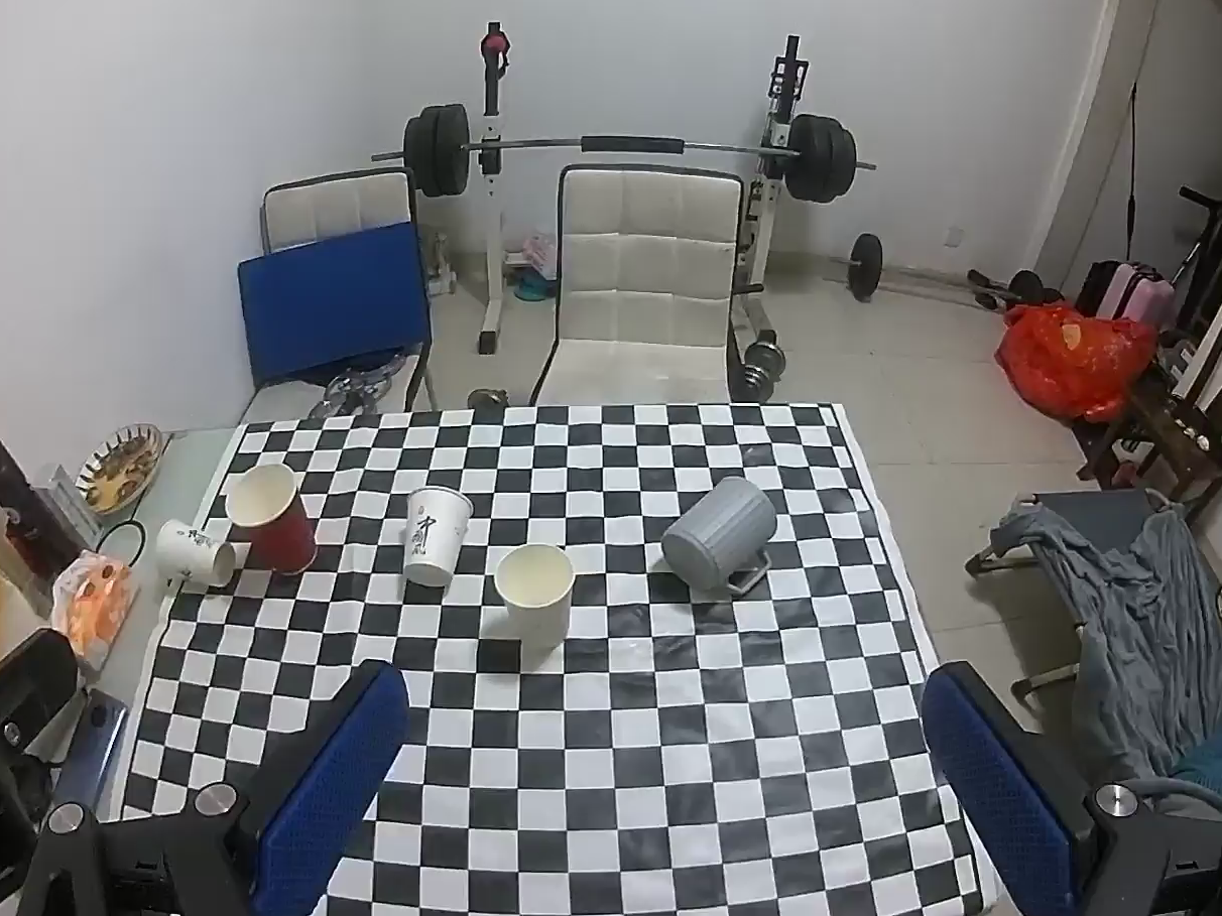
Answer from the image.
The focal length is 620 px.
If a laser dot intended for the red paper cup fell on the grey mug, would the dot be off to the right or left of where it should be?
right
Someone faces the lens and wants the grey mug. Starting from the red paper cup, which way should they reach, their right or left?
left
